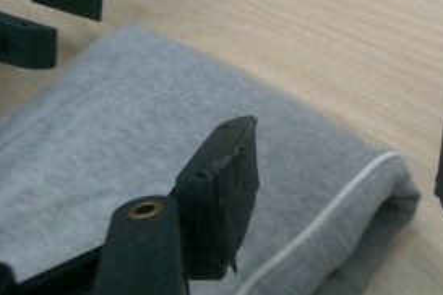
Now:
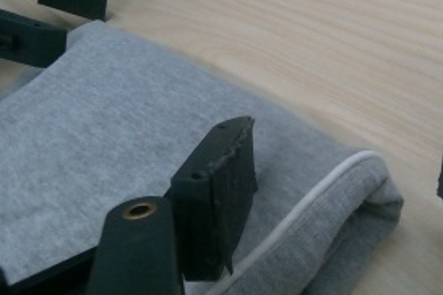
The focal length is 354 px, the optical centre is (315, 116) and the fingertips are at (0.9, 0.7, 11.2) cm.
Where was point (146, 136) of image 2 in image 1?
[195, 133]
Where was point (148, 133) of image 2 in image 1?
[196, 130]
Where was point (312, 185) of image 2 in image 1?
[348, 178]
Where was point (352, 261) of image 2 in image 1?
[376, 246]
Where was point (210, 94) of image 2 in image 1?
[250, 97]
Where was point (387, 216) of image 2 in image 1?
[405, 208]
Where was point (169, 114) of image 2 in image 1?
[214, 113]
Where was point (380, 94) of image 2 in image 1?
[397, 102]
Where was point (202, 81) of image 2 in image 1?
[241, 86]
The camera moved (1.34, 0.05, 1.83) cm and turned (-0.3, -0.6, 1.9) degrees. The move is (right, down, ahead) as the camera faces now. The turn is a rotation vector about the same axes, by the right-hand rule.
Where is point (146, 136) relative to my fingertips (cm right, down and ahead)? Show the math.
Same point in image 1: (195, 133)
Lens distortion: small
With the camera's turn undone = (195, 133) rotated by (0.3, 0.6, -1.9) degrees = (200, 135)
Parallax in x = 200 - 146 = 54 px
Pixels from centre = 200 - 315 = -115 px
Depth = (focal length * move right - pixels from centre * move ahead) / parallax = (354 * 1.34 - (-115) * 1.83) / 54 = (474.36 - (-210.45)) / 54 = 684.81 / 54 = 12.7 cm
Right of the camera = (x - centre x) * depth / focal length = (146 - 315) * 12.7 / 354 = -6.1 cm
Down from the camera = (y - centre y) * depth / focal length = (136 - 116) * 12.7 / 354 = 0.7 cm
From the fingertips = (right, down, depth) - fingertips = (-6.1, 0.7, 12.7) - (0.9, 0.7, 11.2) = (-7.0, 0.0, 1.5) cm
If I closed now, would that point be between the fingertips? no
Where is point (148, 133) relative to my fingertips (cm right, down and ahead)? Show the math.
Same point in image 1: (196, 130)
Lens distortion: small
With the camera's turn undone = (196, 130) rotated by (0.3, 0.6, -1.9) degrees = (201, 132)
Parallax in x = 201 - 148 = 53 px
Pixels from centre = 201 - 315 = -114 px
Depth = (focal length * move right - pixels from centre * move ahead) / parallax = (354 * 1.34 - (-114) * 1.83) / 53 = (474.36 - (-208.62)) / 53 = 682.98 / 53 = 12.9 cm
Right of the camera = (x - centre x) * depth / focal length = (148 - 315) * 12.9 / 354 = -6.1 cm
Down from the camera = (y - centre y) * depth / focal length = (133 - 116) * 12.9 / 354 = 0.6 cm
From the fingertips = (right, down, depth) - fingertips = (-6.1, 0.6, 12.9) - (0.9, 0.7, 11.2) = (-7.0, -0.1, 1.7) cm
If I closed now, would that point be between the fingertips? no
